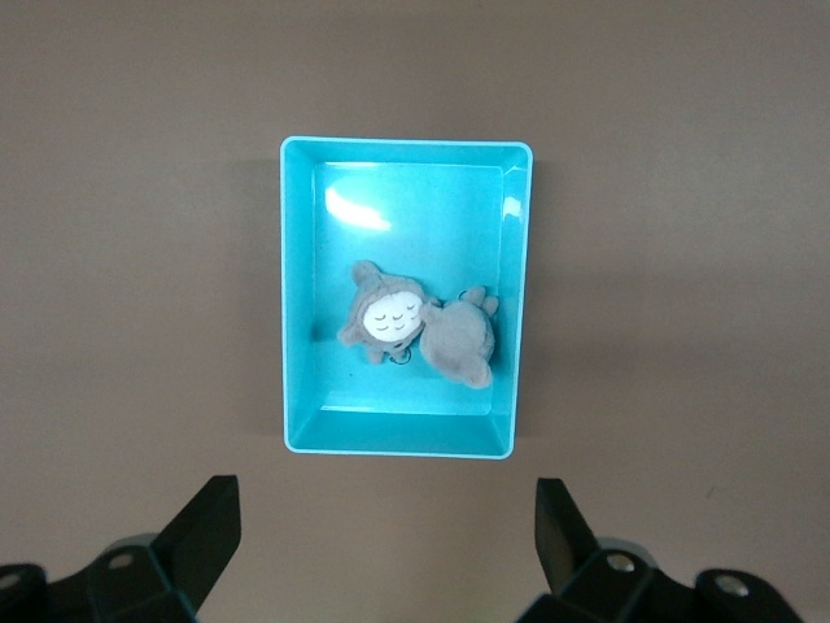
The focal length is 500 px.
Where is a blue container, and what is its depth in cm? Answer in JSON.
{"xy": [433, 210], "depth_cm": 58.6}
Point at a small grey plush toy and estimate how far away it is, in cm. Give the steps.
Position in the image: (457, 338)
Edges: (459, 299), (459, 380)
Apparent size = 380 - 299 = 81 px
Physical size: about 8.9 cm
Distance from the camera = focal length * physical size / apparent size = 500 * 8.9 / 81 = 54.9 cm
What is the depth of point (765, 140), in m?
0.571
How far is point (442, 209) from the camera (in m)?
0.585
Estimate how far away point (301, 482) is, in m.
0.641
